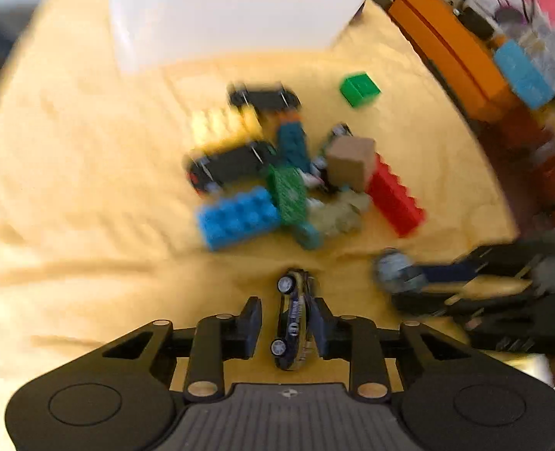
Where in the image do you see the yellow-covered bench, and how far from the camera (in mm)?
(75, 197), 141 mm

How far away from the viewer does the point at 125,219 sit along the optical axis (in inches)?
5.76

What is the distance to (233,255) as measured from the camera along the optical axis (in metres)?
0.16

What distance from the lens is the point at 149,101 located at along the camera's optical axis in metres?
0.18

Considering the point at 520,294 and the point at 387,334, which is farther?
the point at 520,294

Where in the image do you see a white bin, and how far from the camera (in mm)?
(229,16), 175 mm

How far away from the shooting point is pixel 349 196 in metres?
0.18

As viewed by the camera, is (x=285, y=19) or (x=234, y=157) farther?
(x=285, y=19)

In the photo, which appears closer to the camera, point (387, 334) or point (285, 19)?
point (387, 334)

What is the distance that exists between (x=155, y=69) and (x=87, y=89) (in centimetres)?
5.7

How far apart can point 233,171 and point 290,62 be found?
0.468 feet

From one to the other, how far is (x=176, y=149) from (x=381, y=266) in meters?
0.15

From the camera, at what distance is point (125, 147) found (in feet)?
0.53

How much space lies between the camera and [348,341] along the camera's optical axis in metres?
0.09

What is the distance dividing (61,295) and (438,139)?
1.126ft

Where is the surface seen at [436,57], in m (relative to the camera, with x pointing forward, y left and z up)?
(0.416, -0.301, 0.328)

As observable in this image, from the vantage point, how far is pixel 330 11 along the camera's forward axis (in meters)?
0.21

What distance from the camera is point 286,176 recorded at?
0.561 ft

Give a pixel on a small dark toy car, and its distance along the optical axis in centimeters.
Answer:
(293,320), 13.3 centimeters

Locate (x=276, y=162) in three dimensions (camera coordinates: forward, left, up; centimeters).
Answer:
(17.7, 0.1, 4.0)
